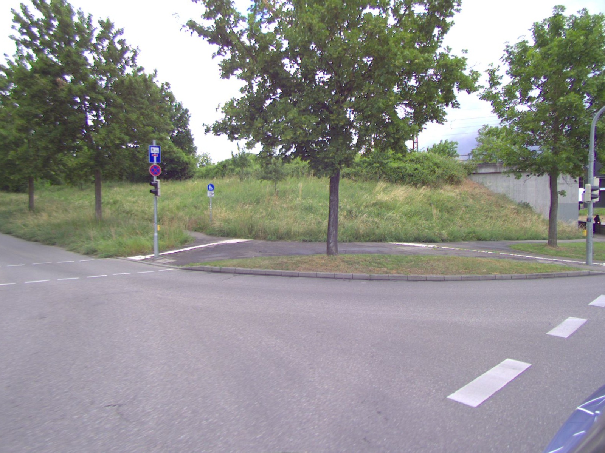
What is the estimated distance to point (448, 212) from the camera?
2576cm

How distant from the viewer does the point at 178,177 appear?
4872 centimetres

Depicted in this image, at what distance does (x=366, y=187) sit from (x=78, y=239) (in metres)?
20.3

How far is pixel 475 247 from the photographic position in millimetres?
17402

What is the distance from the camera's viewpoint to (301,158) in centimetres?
1116

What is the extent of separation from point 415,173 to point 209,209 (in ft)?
58.5

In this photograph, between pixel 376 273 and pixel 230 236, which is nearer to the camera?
pixel 376 273

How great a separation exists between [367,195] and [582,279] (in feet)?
55.5

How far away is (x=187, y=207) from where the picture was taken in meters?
26.3

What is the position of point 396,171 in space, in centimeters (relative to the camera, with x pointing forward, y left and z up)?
(3312, -818, 460)

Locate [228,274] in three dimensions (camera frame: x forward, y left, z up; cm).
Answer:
(1088, 218, -135)

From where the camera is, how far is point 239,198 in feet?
88.8

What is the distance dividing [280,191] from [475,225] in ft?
45.2

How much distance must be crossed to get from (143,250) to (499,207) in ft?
83.0

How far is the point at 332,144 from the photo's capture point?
1048cm

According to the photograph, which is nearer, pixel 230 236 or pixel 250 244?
pixel 250 244

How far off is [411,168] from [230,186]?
15974 millimetres

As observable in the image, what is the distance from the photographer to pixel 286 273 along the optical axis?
10902mm

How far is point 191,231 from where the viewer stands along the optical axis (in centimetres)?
1819

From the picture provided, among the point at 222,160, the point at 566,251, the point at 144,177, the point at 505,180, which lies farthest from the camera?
the point at 144,177

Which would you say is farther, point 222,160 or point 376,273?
point 222,160

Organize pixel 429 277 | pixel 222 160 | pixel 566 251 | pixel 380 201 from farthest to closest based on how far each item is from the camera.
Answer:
1. pixel 222 160
2. pixel 380 201
3. pixel 566 251
4. pixel 429 277

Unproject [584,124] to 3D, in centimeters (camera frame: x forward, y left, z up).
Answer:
(1581, -1152, 405)
